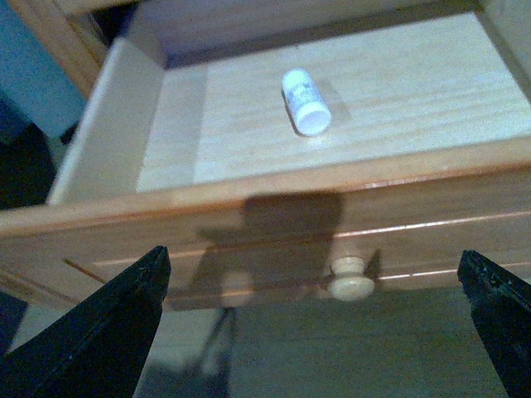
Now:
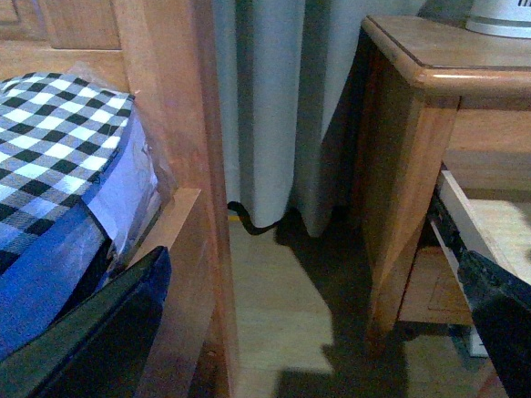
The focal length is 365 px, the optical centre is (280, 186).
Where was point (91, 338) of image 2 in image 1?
on the gripper
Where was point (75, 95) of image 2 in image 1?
out of view
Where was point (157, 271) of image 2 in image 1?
on the gripper
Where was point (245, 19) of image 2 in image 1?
out of view
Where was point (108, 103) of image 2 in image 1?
out of view
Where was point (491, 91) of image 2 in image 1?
out of view
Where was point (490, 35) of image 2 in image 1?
out of view
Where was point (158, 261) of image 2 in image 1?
on the gripper
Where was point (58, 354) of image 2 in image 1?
on the gripper
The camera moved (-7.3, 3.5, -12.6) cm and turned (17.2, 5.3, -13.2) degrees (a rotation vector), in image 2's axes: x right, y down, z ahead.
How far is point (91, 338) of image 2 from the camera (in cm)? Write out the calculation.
Match in image 1: it moves with the camera, so can't triangulate
Depth ≈ 6.7 cm
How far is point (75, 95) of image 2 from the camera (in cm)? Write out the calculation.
Match in image 1: out of view, so can't triangulate
Depth ≈ 27.2 cm
